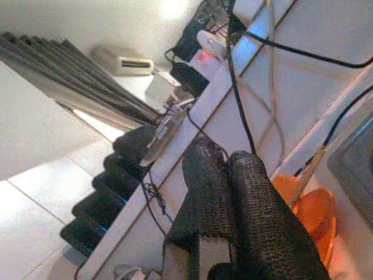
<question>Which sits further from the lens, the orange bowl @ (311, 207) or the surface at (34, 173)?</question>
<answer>surface at (34, 173)</answer>
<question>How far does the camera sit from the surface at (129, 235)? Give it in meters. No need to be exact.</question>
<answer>0.66</answer>
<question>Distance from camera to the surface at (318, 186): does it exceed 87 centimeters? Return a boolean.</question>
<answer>false</answer>
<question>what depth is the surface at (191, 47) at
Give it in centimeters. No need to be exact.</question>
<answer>57</answer>
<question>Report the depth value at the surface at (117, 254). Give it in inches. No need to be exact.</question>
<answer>27</answer>
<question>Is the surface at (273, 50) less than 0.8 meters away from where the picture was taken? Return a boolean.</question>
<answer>true</answer>
